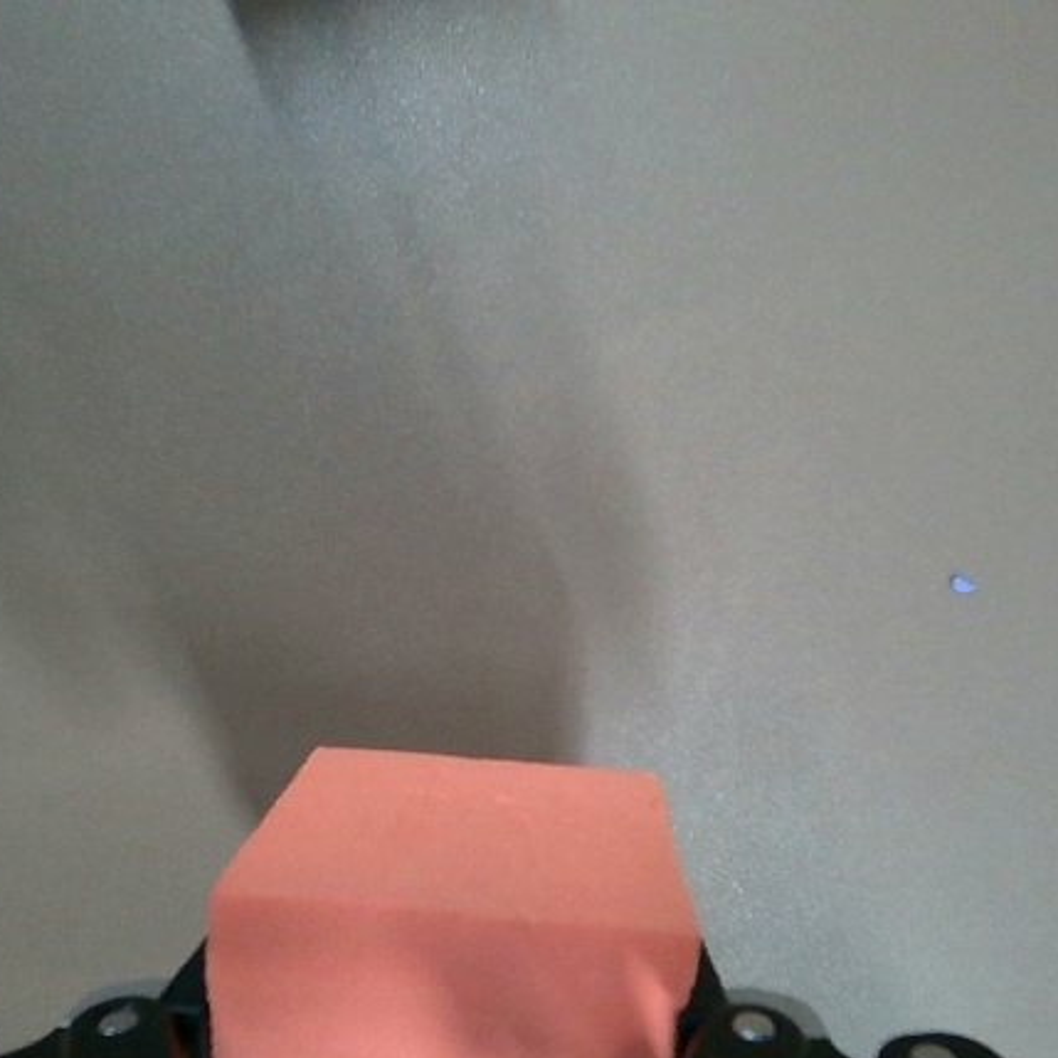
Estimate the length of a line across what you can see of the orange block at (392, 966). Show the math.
True size ≈ 6.0 cm
Edge pixels: (208, 965), (693, 970)
Apparent size = √((693 − 208)² + (970 − 965)²) = 485 px
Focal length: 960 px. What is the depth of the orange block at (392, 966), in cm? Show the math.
Depth = focal length × true size ÷ apparent size = 960 × 6.0 ÷ 485 = 11.9 cm
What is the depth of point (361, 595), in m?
0.205
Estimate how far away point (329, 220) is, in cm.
19.2
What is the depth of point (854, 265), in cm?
19.5
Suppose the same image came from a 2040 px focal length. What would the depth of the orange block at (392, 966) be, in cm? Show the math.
Depth = focal length × true size ÷ apparent size = 2040 × 6.0 ÷ 485 = 25.2 cm
